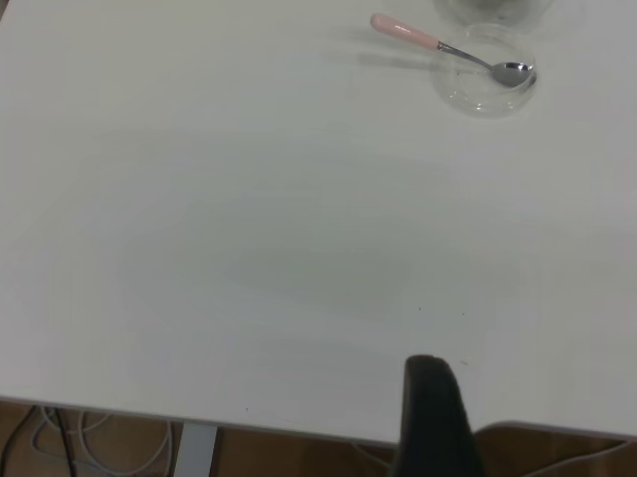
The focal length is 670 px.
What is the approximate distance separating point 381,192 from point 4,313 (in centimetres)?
29.0

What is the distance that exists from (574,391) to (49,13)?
20.74 inches

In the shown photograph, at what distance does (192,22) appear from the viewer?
0.595m

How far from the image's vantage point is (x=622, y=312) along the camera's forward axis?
0.492 metres

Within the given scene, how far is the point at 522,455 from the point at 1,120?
1.091 meters

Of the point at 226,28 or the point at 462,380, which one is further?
the point at 226,28

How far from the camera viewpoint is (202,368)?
0.463 metres

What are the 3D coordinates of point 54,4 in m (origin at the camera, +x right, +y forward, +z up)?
(-0.232, 0.598, 0.206)

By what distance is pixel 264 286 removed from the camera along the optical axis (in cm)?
49.0

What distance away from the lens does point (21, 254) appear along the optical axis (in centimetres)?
49.4

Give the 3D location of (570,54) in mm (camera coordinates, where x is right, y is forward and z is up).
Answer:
(221, 594, 162)

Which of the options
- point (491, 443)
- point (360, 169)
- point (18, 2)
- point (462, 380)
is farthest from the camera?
point (491, 443)

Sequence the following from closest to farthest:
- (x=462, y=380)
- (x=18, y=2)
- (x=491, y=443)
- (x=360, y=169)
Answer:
(x=462, y=380) < (x=360, y=169) < (x=18, y=2) < (x=491, y=443)

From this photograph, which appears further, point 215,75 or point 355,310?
point 215,75

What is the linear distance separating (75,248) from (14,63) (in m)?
0.185

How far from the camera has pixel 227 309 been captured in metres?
0.481

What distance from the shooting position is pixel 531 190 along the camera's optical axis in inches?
21.01

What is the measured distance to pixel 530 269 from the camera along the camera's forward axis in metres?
0.504

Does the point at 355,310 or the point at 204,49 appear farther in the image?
the point at 204,49

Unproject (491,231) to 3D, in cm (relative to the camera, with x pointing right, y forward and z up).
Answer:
(13.3, 51.7, 0.5)

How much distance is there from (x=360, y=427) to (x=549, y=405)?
5.17 inches

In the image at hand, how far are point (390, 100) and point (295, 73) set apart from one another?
84mm

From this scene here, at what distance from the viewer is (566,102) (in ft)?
1.875
